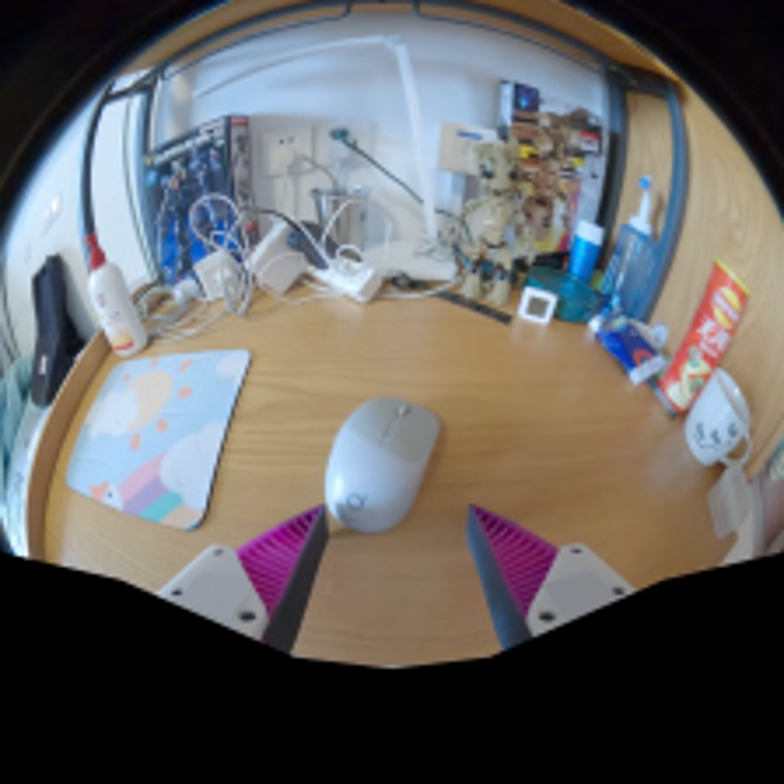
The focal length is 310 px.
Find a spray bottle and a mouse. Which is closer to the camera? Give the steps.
Spray bottle: pixel (628, 278), depth ≈ 35.1 cm
Mouse: pixel (379, 460), depth ≈ 19.6 cm
Depths: 19.6 < 35.1
Closer to the camera: mouse
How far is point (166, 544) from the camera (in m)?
0.166
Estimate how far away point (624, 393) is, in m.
0.287
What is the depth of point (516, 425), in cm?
25.7
